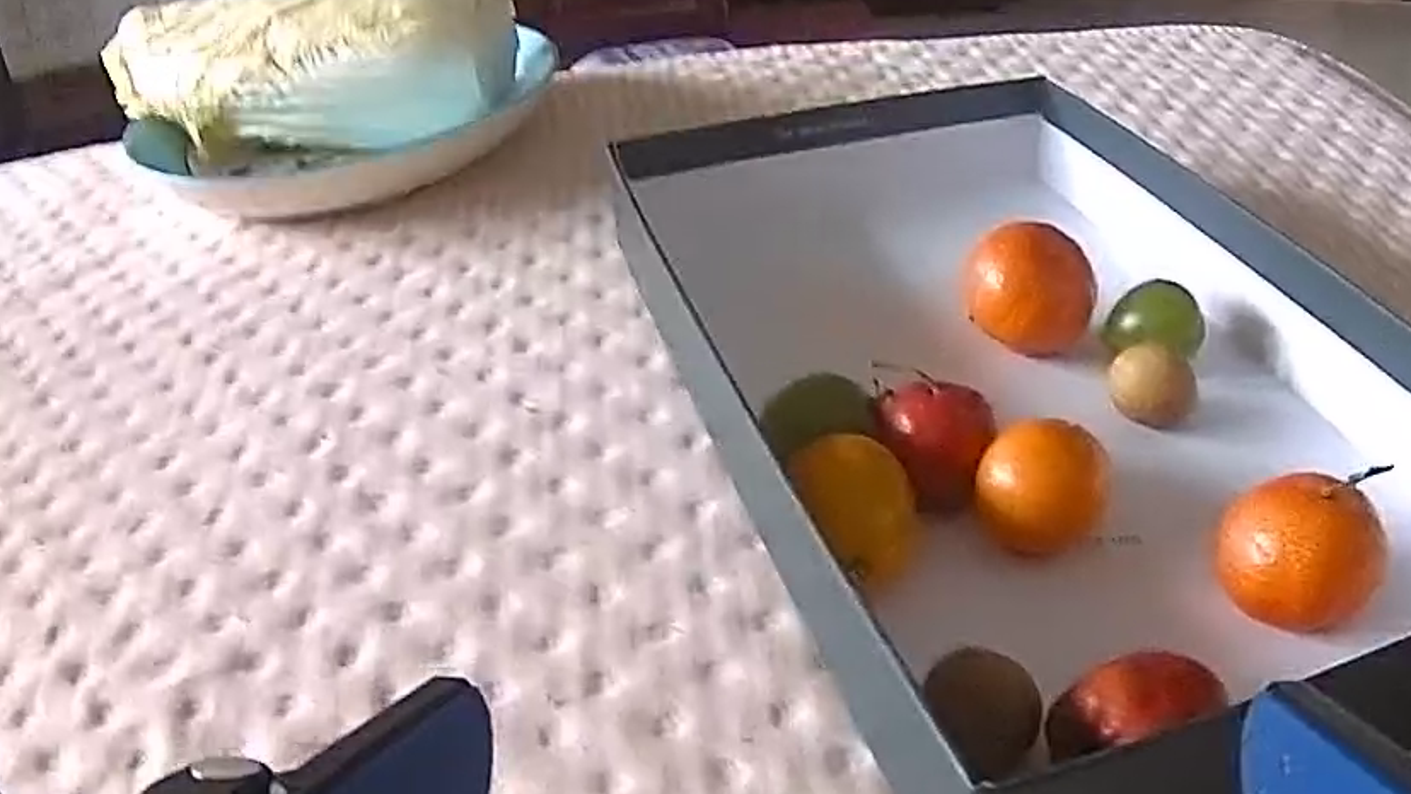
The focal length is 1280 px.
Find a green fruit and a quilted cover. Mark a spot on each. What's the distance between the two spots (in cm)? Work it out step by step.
Green fruit: at (821, 403), depth ≈ 32.3 cm
Quilted cover: at (63, 480), depth ≈ 33.9 cm
Difference across the image ≈ 23.9 cm
Depth difference = 33.9 - 32.3 = 1.6 cm
Straight-line distance = √(difference across the image² + depth difference²) = √(23.9² + 1.6²) = 24.0 cm
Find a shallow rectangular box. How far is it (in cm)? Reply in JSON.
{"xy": [783, 241], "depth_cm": 44.8}
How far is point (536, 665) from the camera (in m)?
0.282
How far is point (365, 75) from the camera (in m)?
0.491
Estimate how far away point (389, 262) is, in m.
0.453
